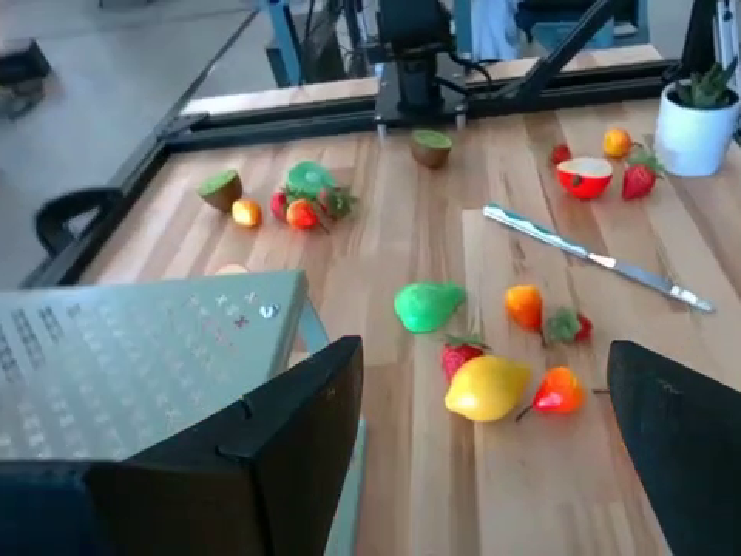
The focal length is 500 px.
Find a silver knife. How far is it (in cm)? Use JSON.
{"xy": [493, 210], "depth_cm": 50.9}
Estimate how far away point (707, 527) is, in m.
0.073
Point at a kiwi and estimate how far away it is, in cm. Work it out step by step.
Location: (223, 190)
Edge pixels: (210, 203), (238, 175)
Size in the image = sqrt((238 - 210)^2 + (203 - 175)^2) = 40 px
Actual size: about 4.5 cm
Distance = focal length * actual size / size in the image = 500 * 4.5 / 40 = 56.2 cm
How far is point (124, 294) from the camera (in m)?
0.262
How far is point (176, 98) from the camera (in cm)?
324.5
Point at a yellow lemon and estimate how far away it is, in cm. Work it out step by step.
Location: (490, 380)
Edge pixels: (476, 421), (497, 356)
Size in the image = sqrt((497 - 476)^2 + (421 - 356)^2) = 68 px
Actual size: about 4.5 cm
Distance = focal length * actual size / size in the image = 500 * 4.5 / 68 = 33.1 cm
